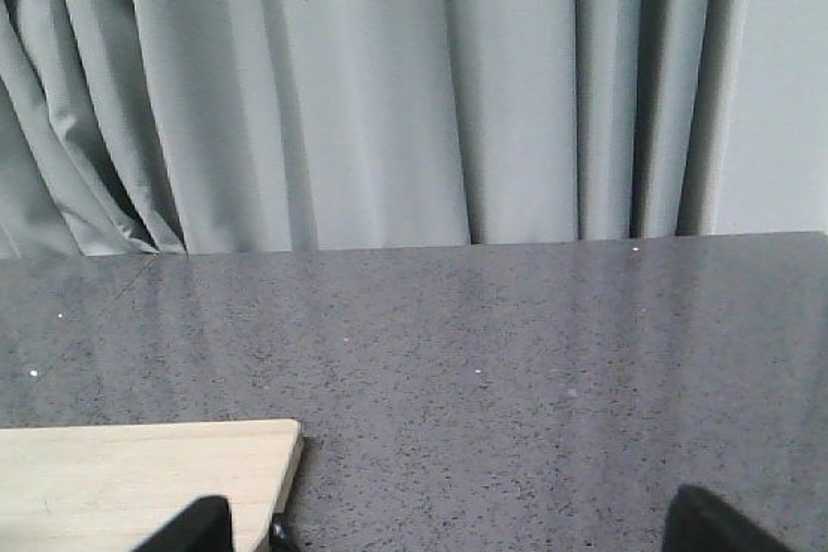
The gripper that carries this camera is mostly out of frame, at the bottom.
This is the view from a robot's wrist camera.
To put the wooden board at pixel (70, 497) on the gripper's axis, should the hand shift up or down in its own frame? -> down
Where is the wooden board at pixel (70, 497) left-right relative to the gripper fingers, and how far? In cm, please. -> 21.1 cm to the left
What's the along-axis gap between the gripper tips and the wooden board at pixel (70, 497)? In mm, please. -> 257 mm
